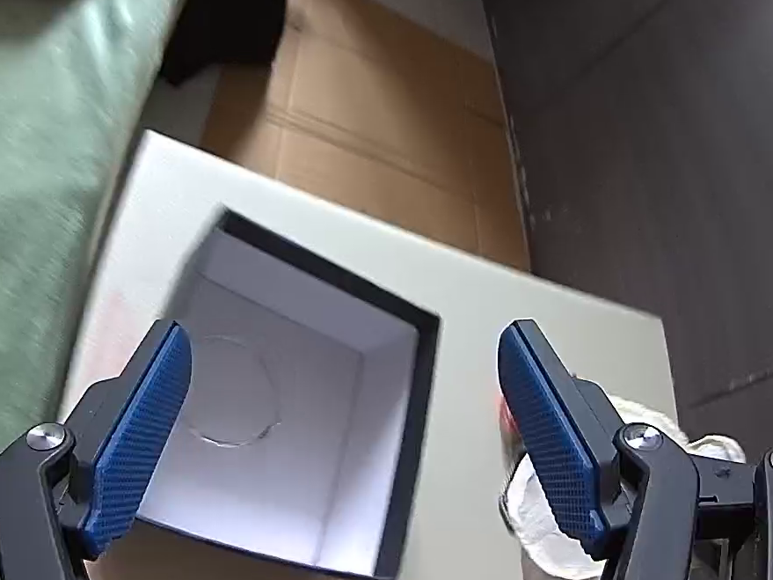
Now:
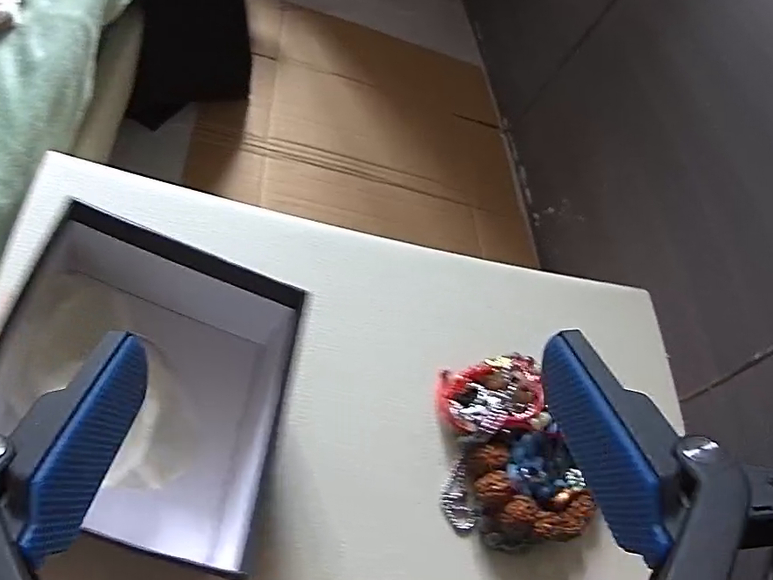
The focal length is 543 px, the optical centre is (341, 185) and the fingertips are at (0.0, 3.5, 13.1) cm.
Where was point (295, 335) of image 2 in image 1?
[426, 354]
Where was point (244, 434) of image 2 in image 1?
[358, 440]
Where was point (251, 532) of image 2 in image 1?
[385, 538]
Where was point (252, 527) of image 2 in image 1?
[386, 532]
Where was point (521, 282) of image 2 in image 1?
[550, 296]
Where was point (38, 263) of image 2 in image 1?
[188, 275]
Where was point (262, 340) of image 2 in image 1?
[366, 348]
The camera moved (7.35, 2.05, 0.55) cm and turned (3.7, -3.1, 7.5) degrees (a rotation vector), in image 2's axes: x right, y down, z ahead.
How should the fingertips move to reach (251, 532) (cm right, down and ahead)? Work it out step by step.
Same point in image 1: (385, 538)
Lens distortion: too large to triangulate
Depth by eye ≈ 14.7 cm
Right of the camera ≈ -2.9 cm
Down from the camera ≈ 11.2 cm
From the fingertips = (right, down, depth) - fingertips = (-2.9, 11.2, 14.7) - (0.0, 3.5, 13.1) = (-2.9, 7.7, 1.6) cm
Between the fingers? no
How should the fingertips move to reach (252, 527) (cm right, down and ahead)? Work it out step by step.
Same point in image 1: (386, 532)
Lens distortion: too large to triangulate
Depth by eye ≈ 14.9 cm
Right of the camera ≈ -2.9 cm
Down from the camera ≈ 11.1 cm
From the fingertips = (right, down, depth) - fingertips = (-2.9, 11.1, 14.9) - (0.0, 3.5, 13.1) = (-2.9, 7.6, 1.8) cm
Between the fingers? no
